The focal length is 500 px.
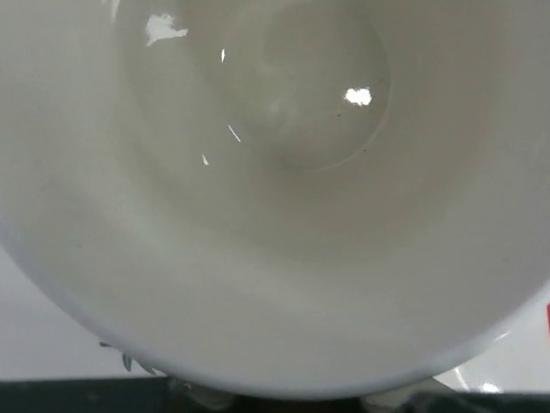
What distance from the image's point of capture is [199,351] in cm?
7.1

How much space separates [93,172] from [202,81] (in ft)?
0.206

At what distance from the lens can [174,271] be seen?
85mm

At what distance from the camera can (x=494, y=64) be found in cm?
10.1

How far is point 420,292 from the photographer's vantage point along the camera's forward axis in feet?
0.261

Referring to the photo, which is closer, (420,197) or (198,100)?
(420,197)

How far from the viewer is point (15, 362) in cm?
17.8

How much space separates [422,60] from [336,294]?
7.4 centimetres

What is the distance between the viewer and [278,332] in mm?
77

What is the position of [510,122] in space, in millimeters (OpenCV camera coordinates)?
(46, -16, 94)

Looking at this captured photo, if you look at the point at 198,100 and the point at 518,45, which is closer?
the point at 518,45

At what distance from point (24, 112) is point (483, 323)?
7.9cm

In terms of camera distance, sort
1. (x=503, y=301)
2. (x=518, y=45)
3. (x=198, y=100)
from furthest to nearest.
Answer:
1. (x=198, y=100)
2. (x=518, y=45)
3. (x=503, y=301)

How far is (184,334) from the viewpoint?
0.073 meters

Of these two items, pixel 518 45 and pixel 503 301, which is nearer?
pixel 503 301

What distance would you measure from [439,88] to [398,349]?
74 mm

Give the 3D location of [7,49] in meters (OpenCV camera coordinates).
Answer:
(-0.043, -0.025, 0.083)

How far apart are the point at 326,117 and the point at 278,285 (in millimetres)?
78

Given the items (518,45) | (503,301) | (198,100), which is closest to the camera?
(503,301)

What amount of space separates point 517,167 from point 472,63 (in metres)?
0.031

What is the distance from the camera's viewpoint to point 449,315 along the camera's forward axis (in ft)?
0.237

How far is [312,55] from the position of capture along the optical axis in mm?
152

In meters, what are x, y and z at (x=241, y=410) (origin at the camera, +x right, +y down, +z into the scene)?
(-0.005, 0.034, 0.080)
